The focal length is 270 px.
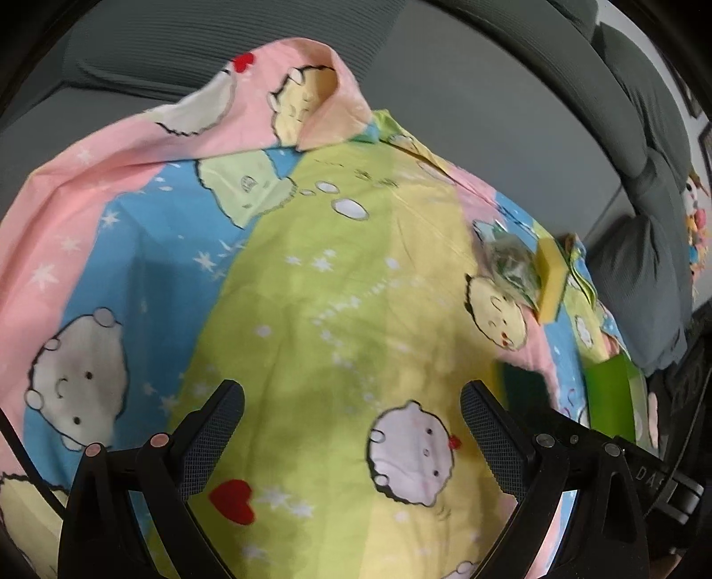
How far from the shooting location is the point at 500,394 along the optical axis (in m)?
0.213

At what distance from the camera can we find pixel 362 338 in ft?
0.618

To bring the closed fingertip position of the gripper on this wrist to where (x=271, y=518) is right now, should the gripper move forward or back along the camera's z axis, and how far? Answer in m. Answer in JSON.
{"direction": "back", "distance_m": 0.024}

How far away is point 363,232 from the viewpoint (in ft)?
0.831

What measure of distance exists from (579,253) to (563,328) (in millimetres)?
289

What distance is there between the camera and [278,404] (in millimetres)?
145

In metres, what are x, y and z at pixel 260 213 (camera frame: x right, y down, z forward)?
(-0.085, -0.084, 0.234)

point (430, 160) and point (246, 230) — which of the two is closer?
point (246, 230)

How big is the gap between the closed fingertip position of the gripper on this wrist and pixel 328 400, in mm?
37

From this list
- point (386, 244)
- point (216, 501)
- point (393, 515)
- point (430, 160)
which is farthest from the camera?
point (430, 160)

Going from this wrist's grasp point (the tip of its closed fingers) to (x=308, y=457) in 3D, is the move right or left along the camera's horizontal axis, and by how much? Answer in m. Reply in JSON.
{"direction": "left", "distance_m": 0.025}

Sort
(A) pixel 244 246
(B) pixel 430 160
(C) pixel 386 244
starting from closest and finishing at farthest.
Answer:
(A) pixel 244 246 < (C) pixel 386 244 < (B) pixel 430 160

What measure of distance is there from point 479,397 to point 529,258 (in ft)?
0.818

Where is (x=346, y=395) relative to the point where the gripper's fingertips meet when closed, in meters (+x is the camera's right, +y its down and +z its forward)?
(-0.004, 0.021, 0.033)

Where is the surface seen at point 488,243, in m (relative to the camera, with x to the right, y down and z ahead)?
(0.165, -0.074, 0.301)

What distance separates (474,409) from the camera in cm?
9.5

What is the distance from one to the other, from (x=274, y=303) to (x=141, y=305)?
9.0 centimetres

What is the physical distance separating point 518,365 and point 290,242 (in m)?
0.251

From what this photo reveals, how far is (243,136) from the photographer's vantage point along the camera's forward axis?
0.231 m

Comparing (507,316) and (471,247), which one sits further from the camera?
(471,247)

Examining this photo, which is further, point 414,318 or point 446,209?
point 446,209

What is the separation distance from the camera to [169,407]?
124 mm

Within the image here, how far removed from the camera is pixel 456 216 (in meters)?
0.356

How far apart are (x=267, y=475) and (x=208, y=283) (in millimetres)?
134

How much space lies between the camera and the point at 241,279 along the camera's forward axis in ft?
0.600

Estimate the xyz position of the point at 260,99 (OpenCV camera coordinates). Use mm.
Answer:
(-99, -220, 221)

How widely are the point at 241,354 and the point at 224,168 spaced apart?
0.182 m
